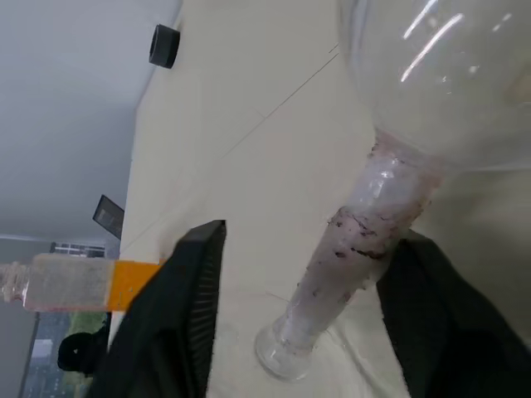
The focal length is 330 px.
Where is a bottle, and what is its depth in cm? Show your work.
Pixel: (58, 282)
Endpoints: (79, 257), (79, 310)
Apparent size = 310 − 257 = 53 px
Real size ≈ 5.5 cm
Depth = focal length × real size / apparent size = 330 × 5.5 / 53 = 34.2 cm
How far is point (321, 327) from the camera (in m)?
0.100
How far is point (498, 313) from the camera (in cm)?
6.5
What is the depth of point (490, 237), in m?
0.090
